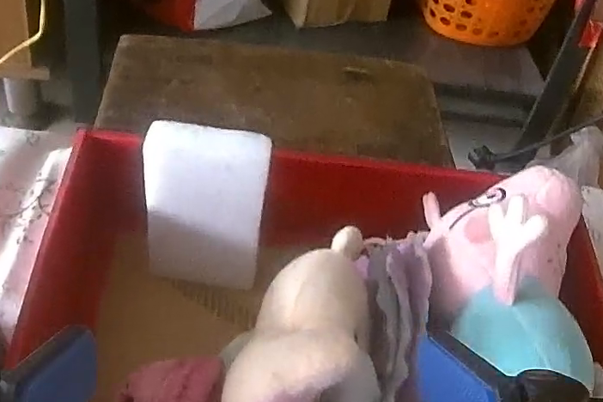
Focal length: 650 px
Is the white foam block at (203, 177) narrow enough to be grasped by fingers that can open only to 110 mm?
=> yes
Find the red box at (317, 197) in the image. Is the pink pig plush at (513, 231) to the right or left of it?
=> right
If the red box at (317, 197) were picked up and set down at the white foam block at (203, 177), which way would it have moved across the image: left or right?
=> left
